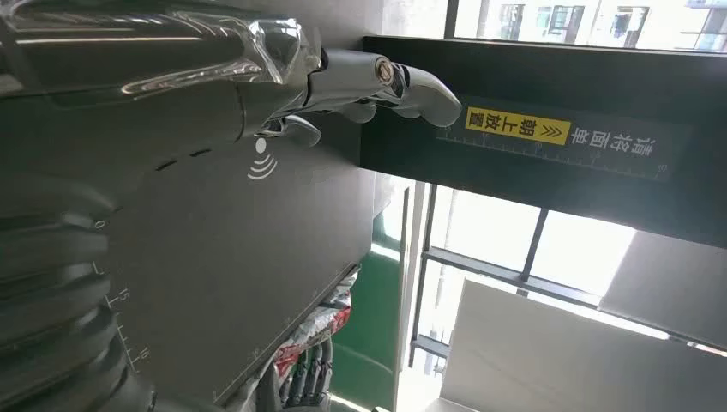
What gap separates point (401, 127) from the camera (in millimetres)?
385

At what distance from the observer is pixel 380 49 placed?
366 mm
